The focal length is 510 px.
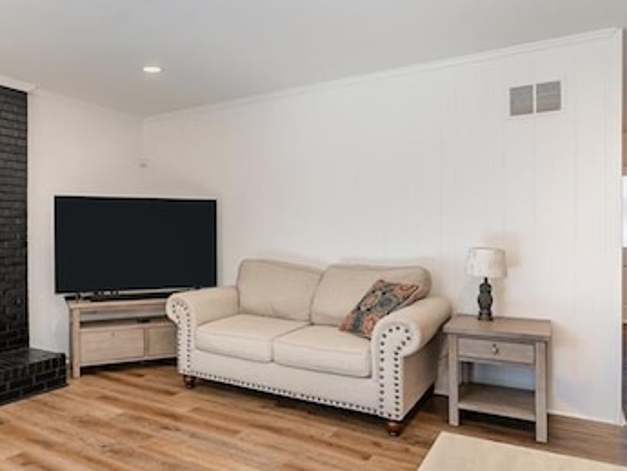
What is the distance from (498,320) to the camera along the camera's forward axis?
3.47 meters

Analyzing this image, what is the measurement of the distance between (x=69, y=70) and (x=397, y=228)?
2.71 meters

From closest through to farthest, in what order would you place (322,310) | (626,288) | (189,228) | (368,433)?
(368,433) → (322,310) → (189,228) → (626,288)

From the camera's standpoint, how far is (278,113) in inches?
175

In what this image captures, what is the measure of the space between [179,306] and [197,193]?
4.91 ft

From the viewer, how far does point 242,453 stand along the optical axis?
2680mm

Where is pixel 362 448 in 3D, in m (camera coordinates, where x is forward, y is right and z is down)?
(2.84, 0.24, 1.15)

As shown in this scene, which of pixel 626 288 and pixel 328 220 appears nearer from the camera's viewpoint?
pixel 328 220

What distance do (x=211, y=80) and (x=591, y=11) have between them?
247 cm

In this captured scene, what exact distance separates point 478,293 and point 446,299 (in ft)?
0.75

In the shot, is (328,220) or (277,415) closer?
(277,415)

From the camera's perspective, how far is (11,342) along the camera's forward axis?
3746mm

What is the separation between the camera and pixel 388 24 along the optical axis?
306cm

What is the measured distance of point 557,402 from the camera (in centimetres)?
354

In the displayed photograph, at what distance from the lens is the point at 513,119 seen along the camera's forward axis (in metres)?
3.64

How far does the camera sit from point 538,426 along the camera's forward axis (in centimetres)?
306

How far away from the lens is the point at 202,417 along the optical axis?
10.4 feet

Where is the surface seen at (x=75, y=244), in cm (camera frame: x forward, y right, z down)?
(400, -199, 8)

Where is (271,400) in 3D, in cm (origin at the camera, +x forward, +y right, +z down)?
(356, -31, 115)

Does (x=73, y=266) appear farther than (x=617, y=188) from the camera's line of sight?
Yes

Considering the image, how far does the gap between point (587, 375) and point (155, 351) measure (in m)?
3.13

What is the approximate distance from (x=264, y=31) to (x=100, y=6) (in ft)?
3.14

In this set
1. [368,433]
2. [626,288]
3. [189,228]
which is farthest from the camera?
[626,288]
